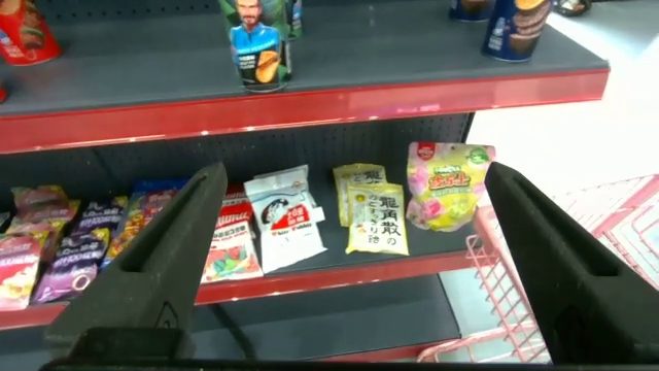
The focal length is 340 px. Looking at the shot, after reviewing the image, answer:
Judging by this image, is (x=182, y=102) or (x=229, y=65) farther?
(x=229, y=65)

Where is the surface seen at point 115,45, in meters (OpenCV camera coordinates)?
(-0.323, -0.212, 0.510)

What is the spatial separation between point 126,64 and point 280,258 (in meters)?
0.438

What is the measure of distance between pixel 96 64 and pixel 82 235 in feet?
1.513

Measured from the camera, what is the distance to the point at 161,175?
84.6 centimetres

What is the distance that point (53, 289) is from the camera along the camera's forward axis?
0.672 meters

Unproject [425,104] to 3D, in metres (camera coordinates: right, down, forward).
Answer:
(0.119, -0.102, 0.427)

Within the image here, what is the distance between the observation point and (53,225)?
0.759 m

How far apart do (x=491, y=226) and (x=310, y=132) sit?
0.478 metres

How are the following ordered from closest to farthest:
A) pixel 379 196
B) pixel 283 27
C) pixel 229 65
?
pixel 283 27 → pixel 229 65 → pixel 379 196

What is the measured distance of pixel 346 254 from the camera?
72.8 centimetres

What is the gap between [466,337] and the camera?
39.63 inches

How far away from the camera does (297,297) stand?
1.073 meters

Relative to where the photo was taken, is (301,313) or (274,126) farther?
(301,313)

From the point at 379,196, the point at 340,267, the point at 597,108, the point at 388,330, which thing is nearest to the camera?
the point at 340,267

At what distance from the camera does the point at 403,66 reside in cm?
43.7

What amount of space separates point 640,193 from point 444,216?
0.356 m

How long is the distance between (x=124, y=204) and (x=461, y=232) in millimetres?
785

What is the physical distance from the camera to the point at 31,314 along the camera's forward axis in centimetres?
67.3

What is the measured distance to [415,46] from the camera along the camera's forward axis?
483 mm

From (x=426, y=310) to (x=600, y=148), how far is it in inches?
55.20

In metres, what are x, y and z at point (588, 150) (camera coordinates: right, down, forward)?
(1.311, -0.182, 1.733)
